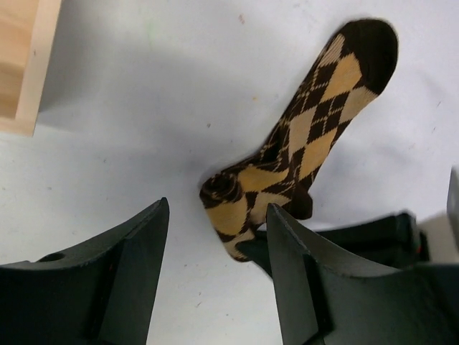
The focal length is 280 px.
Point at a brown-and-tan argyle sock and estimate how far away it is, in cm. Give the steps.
Pixel: (353, 70)
Endpoints: (221, 240), (397, 40)
Apparent size = √((397 − 221)² + (240 − 40)²) = 266 px
Actual size ≈ 24.4 cm
Depth = focal length × actual size / apparent size = 280 × 24.4 / 266 = 25.7 cm
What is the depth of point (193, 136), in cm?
20.7
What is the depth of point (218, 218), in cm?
22.7
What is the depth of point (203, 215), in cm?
23.9
